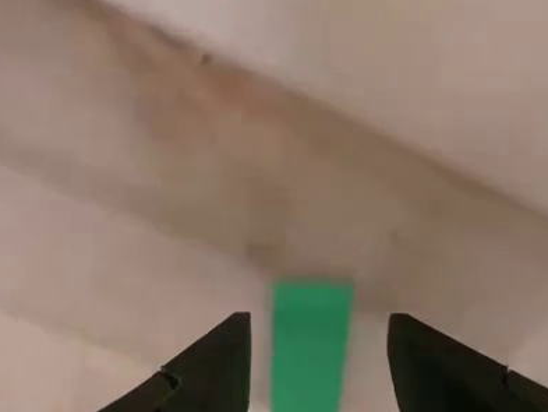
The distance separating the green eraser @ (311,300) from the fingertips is 0.8 cm.
